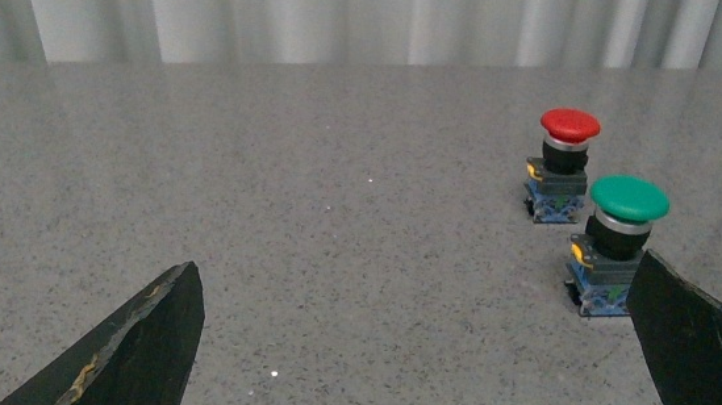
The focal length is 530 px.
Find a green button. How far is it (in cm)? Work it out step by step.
Position in the image: (630, 199)
Endpoints: (592, 198), (667, 198)
Size in pixels = 667 - 592 = 75 px
Actual size ~ 3.7 cm
Distance from the camera = focal length * actual size / size in pixels = 530 * 3.7 / 75 = 26.1 cm
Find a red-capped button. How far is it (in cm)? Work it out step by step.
Position in the image: (568, 124)
Endpoints: (542, 123), (599, 128)
Size in pixels = sqrt((599 - 542)**2 + (128 - 123)**2) = 57 px
Actual size ~ 3.6 cm
Distance from the camera = focal length * actual size / size in pixels = 530 * 3.6 / 57 = 33.5 cm
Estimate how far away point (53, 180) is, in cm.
42.4
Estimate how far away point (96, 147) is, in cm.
47.3
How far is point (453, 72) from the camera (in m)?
0.66
